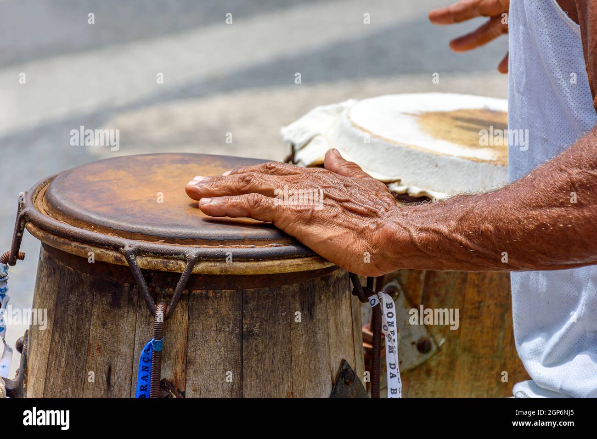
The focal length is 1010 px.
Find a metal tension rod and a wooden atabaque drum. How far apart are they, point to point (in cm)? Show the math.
Metal tension rod: at (375, 328), depth ≈ 98.4 cm
Wooden atabaque drum: at (218, 309), depth ≈ 89.6 cm
Difference in the image plane ≈ 14.9 cm
Depth difference = 98.4 − 89.6 = 8.8 cm
Distance = √(difference in the image plane² + depth difference²) = √(14.9² + 8.8²) = 17.3 cm
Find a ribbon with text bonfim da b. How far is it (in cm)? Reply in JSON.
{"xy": [390, 342], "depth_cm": 100.1}
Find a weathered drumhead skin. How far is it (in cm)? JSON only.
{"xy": [140, 196], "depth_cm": 96.6}
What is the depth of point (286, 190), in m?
0.927
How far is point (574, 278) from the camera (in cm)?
99.0
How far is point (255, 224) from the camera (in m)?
0.920
